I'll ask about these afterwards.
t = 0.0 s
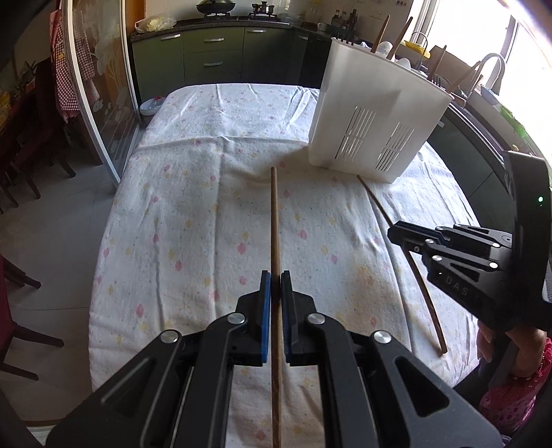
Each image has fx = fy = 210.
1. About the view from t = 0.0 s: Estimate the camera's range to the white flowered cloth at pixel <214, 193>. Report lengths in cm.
Seen from the camera, the white flowered cloth at pixel <214, 193> lies at a depth of 21.5 cm.
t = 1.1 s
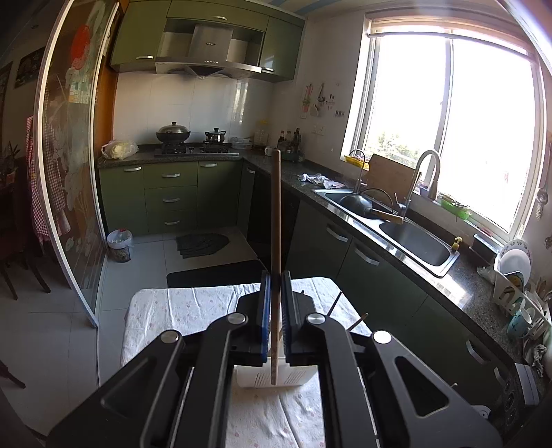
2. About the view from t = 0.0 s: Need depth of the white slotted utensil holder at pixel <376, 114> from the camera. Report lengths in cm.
The estimated depth of the white slotted utensil holder at pixel <376, 114> from the camera is 18.0 cm.
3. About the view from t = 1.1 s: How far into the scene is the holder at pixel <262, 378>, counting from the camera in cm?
The distance from the camera to the holder at pixel <262, 378> comes out to 27.9 cm.
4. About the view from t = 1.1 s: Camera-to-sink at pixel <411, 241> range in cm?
The camera sees the sink at pixel <411, 241> at a depth of 96.7 cm.
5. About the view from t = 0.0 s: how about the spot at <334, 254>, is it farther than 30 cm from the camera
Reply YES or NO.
NO
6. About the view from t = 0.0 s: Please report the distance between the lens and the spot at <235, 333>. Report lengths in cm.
From the lens, the spot at <235, 333> is about 7.3 cm away.
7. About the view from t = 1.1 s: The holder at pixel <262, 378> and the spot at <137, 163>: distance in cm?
Between the holder at pixel <262, 378> and the spot at <137, 163>, the distance is 167.3 cm.
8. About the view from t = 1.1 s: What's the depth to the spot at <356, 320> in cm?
The distance between the lens and the spot at <356, 320> is 49.9 cm.
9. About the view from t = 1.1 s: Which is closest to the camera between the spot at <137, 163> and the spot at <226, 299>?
Comparing how far the spot at <137, 163> and the spot at <226, 299> are from the camera, the nearer is the spot at <226, 299>.
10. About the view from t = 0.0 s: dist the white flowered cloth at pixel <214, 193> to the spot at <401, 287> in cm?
Measured in 3D, the distance from the white flowered cloth at pixel <214, 193> to the spot at <401, 287> is 22.0 cm.
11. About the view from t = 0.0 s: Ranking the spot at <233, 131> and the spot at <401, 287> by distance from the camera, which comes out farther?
As for the spot at <233, 131> and the spot at <401, 287>, the farther away is the spot at <233, 131>.
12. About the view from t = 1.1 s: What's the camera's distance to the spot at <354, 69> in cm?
Seen from the camera, the spot at <354, 69> lies at a depth of 123.3 cm.
